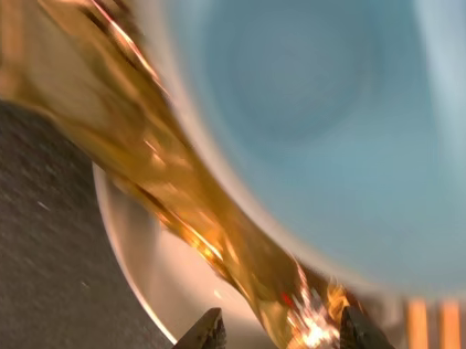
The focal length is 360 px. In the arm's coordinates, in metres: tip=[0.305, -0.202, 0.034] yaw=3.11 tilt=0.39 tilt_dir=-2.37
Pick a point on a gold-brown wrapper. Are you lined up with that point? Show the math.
Gold-brown wrapper: at (116, 116)
Spot straight below the gripper: (263, 290)
Offset right in the image ≈ -0.042 m
Offset up in the image ≈ 0.056 m
Image right, in the arm's axes = (cos(yaw), sin(yaw)) = (cos(3.11), sin(3.11)) = (-1.000, 0.032)
Image up, in the arm's axes = (-sin(yaw), cos(yaw)) = (-0.032, -1.000)
Move = offset right × image right + offset up × image up = -0.042 × (-1.000, 0.032) + 0.056 × (-0.032, -1.000) = (0.040, -0.057) m
Goal = tip + move = (0.305, -0.202) + (0.040, -0.057) = (0.345, -0.259) m
Length of the move = √(0.040² + (-0.057)²) = 0.070 m
Lined up (within 0.02 m)? 0.070 ≥ 0.02, so no
